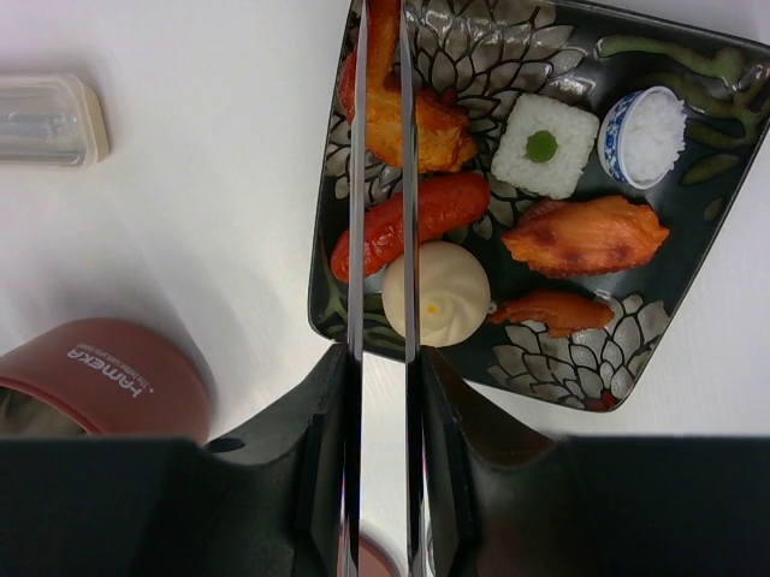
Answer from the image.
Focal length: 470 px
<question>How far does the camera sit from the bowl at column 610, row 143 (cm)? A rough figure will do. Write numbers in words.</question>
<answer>twenty centimetres</answer>
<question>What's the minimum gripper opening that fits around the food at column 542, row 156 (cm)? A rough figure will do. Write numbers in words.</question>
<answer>four centimetres</answer>
